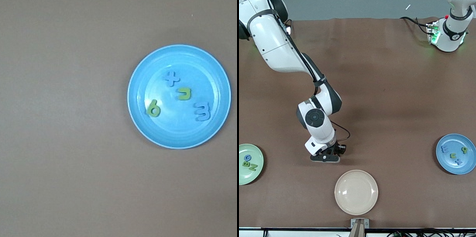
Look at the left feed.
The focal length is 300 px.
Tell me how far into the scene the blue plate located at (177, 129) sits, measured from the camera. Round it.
Roughly 60 centimetres.
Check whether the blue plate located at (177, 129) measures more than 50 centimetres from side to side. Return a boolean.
False
